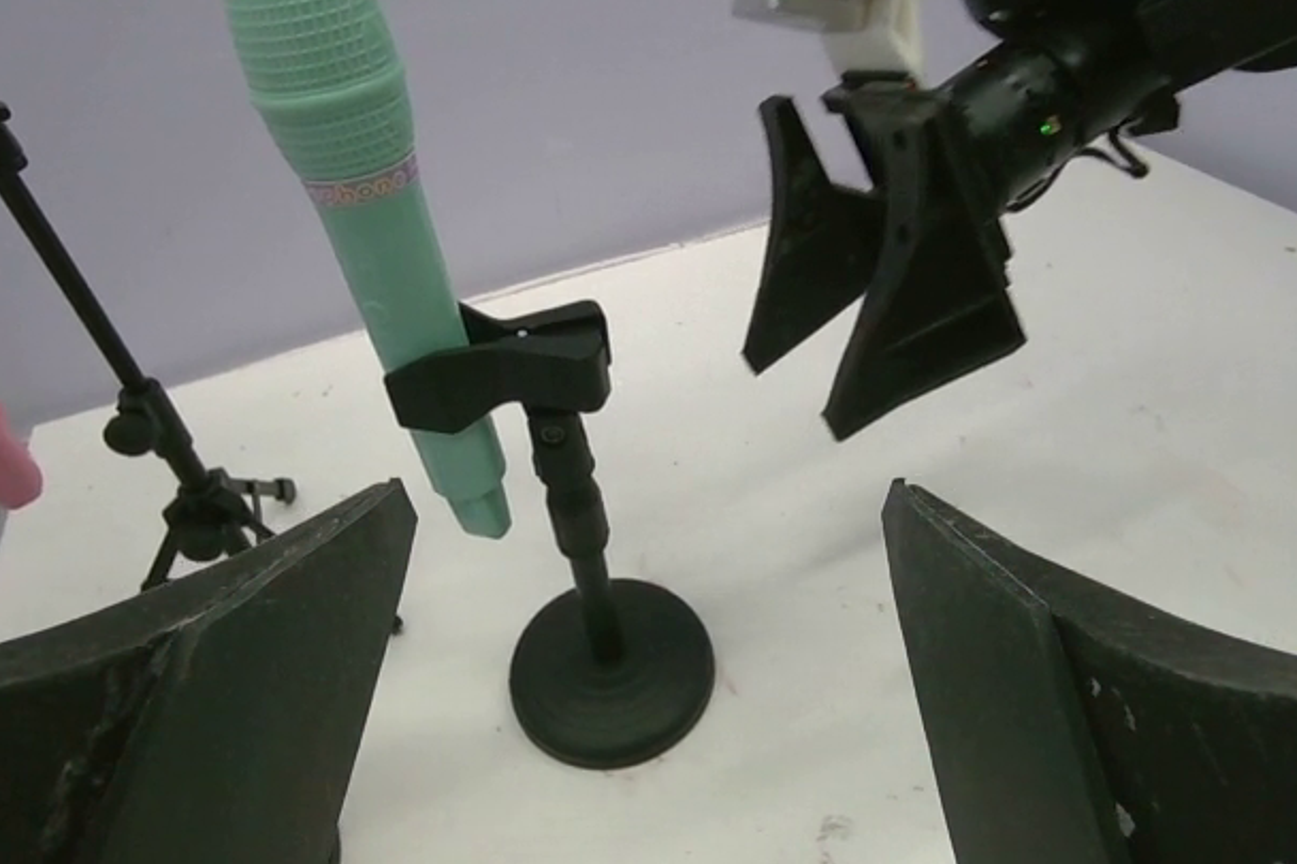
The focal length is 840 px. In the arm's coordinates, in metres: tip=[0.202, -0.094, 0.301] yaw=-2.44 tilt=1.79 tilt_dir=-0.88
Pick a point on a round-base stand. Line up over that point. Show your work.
Round-base stand: at (602, 715)
Where the gripper would land: below the picture
Gap right in the picture ≈ -0.050 m
Gap up in the picture ≈ 0.127 m
Picture right, in the arm's axes = (cos(yaw), sin(yaw)) = (cos(-2.44), sin(-2.44)) = (-0.764, -0.645)
Picture up, in the arm's axes = (-sin(yaw), cos(yaw)) = (0.645, -0.764)
Move = gap right × picture right + gap up × picture up = -0.050 × (-0.764, -0.645) + 0.127 × (0.645, -0.764) = (0.120, -0.065) m
Target = tip + move = (0.202, -0.094) + (0.120, -0.065) = (0.322, -0.159) m
Distance to move = √(0.120² + (-0.065)²) = 0.136 m
Lined up before moving (within 0.02 m)? 0.136 ≥ 0.02, so no
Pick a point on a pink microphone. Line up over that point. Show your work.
Pink microphone: at (15, 470)
Where the gripper would land: below the picture
Gap right in the picture ≈ -0.234 m
Gap up in the picture ≈ 0.110 m
Picture right, in the arm's axes = (cos(yaw), sin(yaw)) = (cos(-2.44), sin(-2.44)) = (-0.764, -0.645)
Picture up, in the arm's axes = (-sin(yaw), cos(yaw)) = (0.645, -0.764)
Move = gap right × picture right + gap up × picture up = -0.234 × (-0.764, -0.645) + 0.110 × (0.645, -0.764) = (0.250, 0.067) m
Target = tip + move = (0.202, -0.094) + (0.250, 0.067) = (0.452, -0.027) m
Distance to move = √(0.250² + 0.067²) = 0.259 m
Lined up before moving (within 0.02 m)? 0.259 ≥ 0.02, so no
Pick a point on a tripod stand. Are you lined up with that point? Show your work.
Tripod stand: at (214, 513)
Where the gripper would land: below the picture
Gap right in the picture ≈ -0.258 m
Gap up in the picture ≈ 0.210 m
Picture right, in the arm's axes = (cos(yaw), sin(yaw)) = (cos(-2.44), sin(-2.44)) = (-0.764, -0.645)
Picture up, in the arm's axes = (-sin(yaw), cos(yaw)) = (0.645, -0.764)
Move = gap right × picture right + gap up × picture up = -0.258 × (-0.764, -0.645) + 0.210 × (0.645, -0.764) = (0.333, 0.006) m
Target = tip + move = (0.202, -0.094) + (0.333, 0.006) = (0.535, -0.088) m
Distance to move = √(0.333² + 0.006²) = 0.333 m
Lined up (within 0.02 m)? 0.333 ≥ 0.02, so no
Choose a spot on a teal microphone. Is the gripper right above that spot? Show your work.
Teal microphone: at (323, 69)
Where the gripper would land: below the picture
Gap right in the picture ≈ -0.091 m
Gap up in the picture ≈ 0.134 m
Picture right, in the arm's axes = (cos(yaw), sin(yaw)) = (cos(-2.44), sin(-2.44)) = (-0.764, -0.645)
Picture up, in the arm's axes = (-sin(yaw), cos(yaw)) = (0.645, -0.764)
Move = gap right × picture right + gap up × picture up = -0.091 × (-0.764, -0.645) + 0.134 × (0.645, -0.764) = (0.156, -0.044) m
Target = tip + move = (0.202, -0.094) + (0.156, -0.044) = (0.358, -0.138) m
Distance to move = √(0.156² + (-0.044)²) = 0.162 m
Lined up (within 0.02 m)? 0.162 ≥ 0.02, so no
